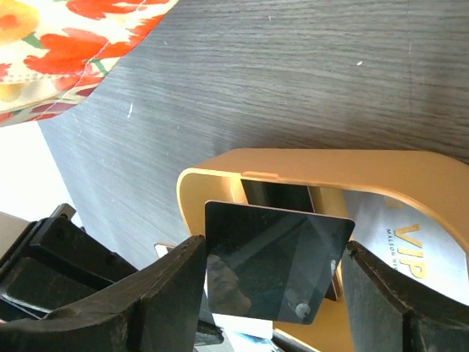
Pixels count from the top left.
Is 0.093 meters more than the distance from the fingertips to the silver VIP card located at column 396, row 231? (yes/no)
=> Yes
